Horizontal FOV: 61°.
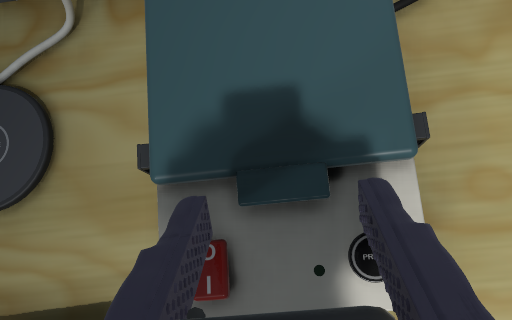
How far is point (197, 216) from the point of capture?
0.492 feet

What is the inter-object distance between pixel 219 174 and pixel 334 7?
0.309 ft

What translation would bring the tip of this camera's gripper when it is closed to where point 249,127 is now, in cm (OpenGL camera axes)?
(-1.3, 3.3, -2.8)

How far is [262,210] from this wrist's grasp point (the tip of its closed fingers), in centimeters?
3.3

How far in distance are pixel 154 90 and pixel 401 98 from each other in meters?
0.112

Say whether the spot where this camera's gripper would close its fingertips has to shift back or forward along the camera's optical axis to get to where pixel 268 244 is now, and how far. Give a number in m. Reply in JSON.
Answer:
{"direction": "forward", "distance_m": 0.028}

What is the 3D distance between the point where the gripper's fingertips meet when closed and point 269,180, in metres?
0.024

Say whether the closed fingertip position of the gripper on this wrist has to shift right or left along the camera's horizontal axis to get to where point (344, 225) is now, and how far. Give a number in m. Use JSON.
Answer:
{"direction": "right", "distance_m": 0.029}

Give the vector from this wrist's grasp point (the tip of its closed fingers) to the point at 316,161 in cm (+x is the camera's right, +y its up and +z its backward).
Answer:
(1.6, 1.7, -2.2)

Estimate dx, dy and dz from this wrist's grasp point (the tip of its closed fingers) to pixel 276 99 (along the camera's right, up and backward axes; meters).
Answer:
(-0.001, 0.045, -0.030)

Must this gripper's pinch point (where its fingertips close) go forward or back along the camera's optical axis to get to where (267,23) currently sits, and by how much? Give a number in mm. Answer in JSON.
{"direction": "forward", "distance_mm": 38}

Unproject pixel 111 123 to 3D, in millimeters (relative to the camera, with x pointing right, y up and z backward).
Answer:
(-104, 26, -313)

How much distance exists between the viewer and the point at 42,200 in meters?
0.306

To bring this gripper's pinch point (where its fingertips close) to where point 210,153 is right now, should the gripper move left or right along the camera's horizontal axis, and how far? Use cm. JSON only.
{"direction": "left", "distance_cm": 3.1}

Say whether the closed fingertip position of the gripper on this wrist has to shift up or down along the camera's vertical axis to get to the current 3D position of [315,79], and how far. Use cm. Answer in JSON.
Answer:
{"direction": "up", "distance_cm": 5.4}

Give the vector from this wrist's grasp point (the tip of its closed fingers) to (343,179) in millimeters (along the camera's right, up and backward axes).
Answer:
(29, 9, -31)

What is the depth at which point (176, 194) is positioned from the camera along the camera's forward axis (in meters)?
0.205

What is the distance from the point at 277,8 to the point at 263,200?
0.091 metres

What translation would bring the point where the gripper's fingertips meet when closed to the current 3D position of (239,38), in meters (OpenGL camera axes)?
(-0.018, 0.075, -0.038)

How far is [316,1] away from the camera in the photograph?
205mm
